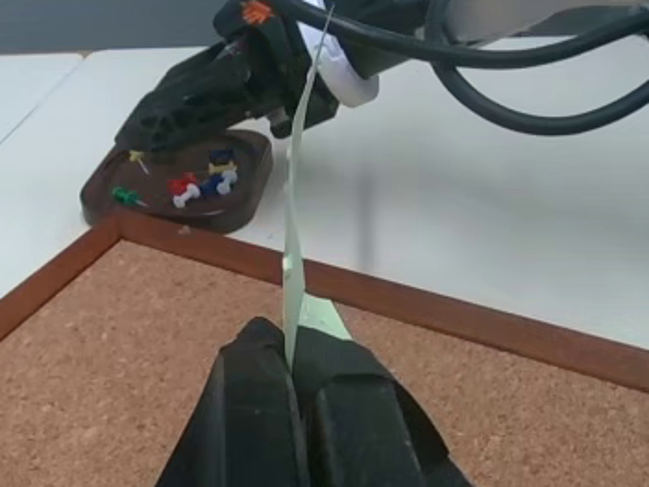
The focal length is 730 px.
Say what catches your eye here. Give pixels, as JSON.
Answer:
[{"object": "note", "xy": [294, 237]}]

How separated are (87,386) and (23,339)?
0.043 m

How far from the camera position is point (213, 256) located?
1.036 feet

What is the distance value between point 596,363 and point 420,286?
0.075 meters

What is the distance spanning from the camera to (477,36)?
0.973ft

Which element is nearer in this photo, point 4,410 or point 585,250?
point 4,410

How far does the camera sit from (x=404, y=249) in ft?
1.073

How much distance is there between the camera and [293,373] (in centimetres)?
8.0

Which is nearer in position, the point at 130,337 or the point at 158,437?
the point at 158,437

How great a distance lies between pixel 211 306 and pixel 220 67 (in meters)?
0.108

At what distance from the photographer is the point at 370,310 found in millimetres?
282

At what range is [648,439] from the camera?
22.8 cm

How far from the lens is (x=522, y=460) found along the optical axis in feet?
0.729

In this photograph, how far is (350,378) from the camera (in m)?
0.076

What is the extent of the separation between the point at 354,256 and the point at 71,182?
18.3 centimetres

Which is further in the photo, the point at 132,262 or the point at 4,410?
the point at 132,262

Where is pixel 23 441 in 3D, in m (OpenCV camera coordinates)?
(-0.101, 0.067, 0.229)

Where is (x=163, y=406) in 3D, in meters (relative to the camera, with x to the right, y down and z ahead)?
(-0.055, 0.056, 0.243)
